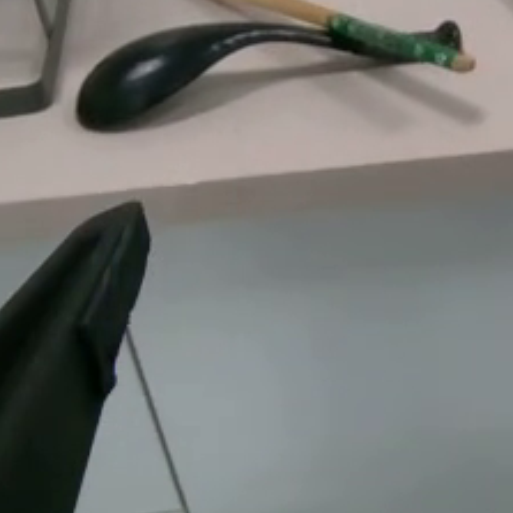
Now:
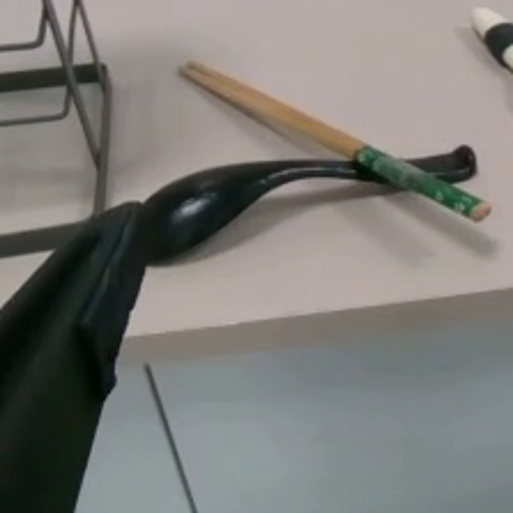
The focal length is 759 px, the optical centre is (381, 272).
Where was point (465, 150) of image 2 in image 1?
[449, 25]
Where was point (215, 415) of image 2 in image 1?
[176, 305]
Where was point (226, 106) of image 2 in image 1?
out of view
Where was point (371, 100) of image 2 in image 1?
out of view
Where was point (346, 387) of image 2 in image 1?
[319, 276]
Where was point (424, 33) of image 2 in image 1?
out of view
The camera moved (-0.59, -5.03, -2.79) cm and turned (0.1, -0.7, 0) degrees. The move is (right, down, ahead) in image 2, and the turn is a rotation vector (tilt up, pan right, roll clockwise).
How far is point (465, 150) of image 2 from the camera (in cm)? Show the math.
Match in image 1: (449, 25)
Lens distortion: small
With the camera's turn undone = (449, 25) rotated by (-0.1, 0.7, 0) degrees = (458, 26)
Shift in y = 26 - 150 = -124 px
Pixels from centre = 26 - 272 = -246 px
Depth = (focal length * move down - pixels from centre * move ahead) / shift = (759 * (-5.03) - (-246) * (-2.79)) / (-124) = (-3817.77 - 686.34) / (-124) = -4504.11 / (-124) = 36.3 cm
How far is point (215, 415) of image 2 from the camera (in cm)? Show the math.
Match in image 1: (176, 305)
Lens distortion: small
With the camera's turn undone = (176, 305) rotated by (-0.1, 0.7, 0) degrees = (186, 306)
Shift in y = 306 - 415 = -109 px
Pixels from centre = 306 - 272 = 34 px
Depth = (focal length * move down - pixels from centre * move ahead) / shift = (759 * (-5.03) - 34 * (-2.79)) / (-109) = (-3817.77 - (-94.86)) / (-109) = -3722.91 / (-109) = 34.2 cm
